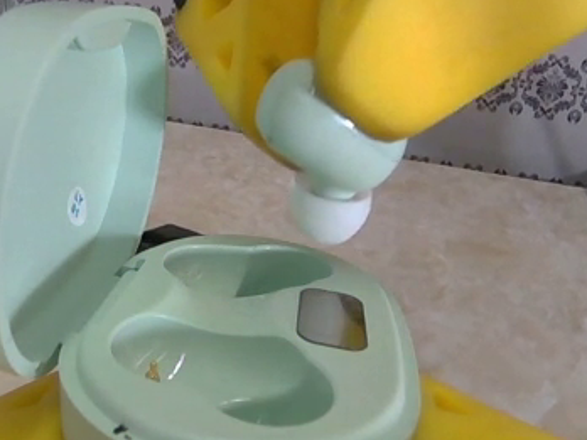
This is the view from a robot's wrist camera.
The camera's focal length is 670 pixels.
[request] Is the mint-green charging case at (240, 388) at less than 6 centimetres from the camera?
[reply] no
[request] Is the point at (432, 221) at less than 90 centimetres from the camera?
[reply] yes
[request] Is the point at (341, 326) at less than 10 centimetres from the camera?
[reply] yes
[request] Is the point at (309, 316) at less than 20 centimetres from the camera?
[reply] yes
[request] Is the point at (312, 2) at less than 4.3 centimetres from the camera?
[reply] no
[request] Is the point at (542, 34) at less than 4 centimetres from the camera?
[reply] no
